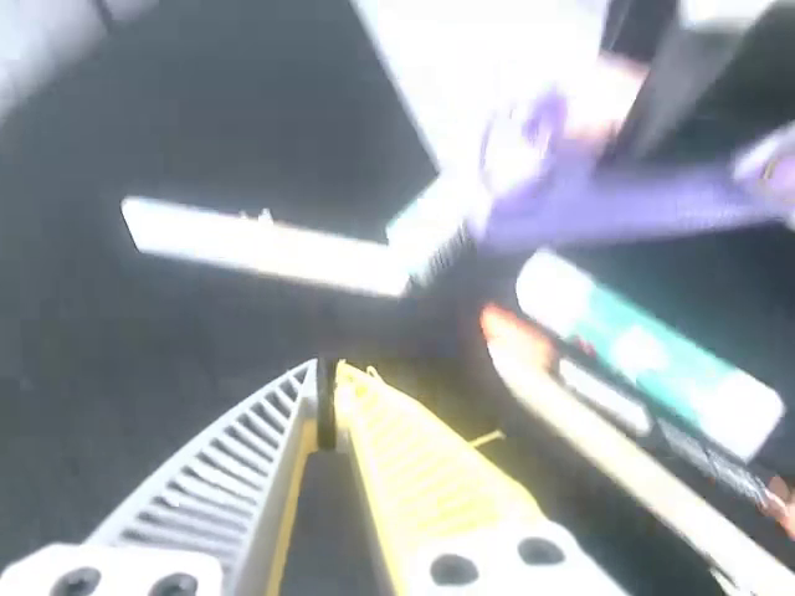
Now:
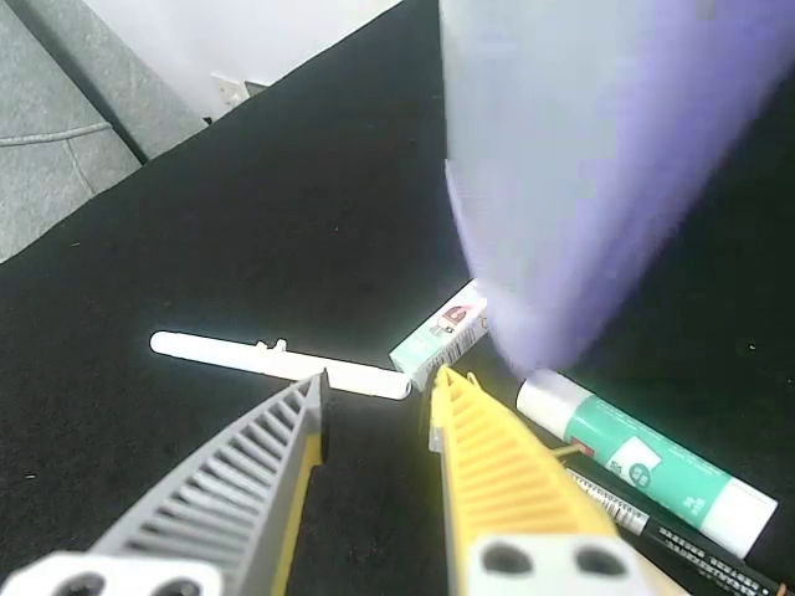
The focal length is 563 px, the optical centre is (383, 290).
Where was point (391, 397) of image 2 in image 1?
[390, 295]
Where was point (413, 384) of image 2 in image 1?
[412, 279]
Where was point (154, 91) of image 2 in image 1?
out of view
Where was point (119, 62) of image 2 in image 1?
out of view
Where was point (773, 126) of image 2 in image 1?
out of view
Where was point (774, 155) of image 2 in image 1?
out of view
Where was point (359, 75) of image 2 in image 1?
out of view
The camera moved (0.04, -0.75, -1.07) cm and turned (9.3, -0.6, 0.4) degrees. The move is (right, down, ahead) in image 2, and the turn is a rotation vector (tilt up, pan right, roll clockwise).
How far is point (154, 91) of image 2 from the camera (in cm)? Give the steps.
Match in image 1: out of view, so can't triangulate
Estimated depth: about 55.8 cm
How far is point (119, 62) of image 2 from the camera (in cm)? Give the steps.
Match in image 1: out of view, so can't triangulate
Estimated depth: about 52.4 cm
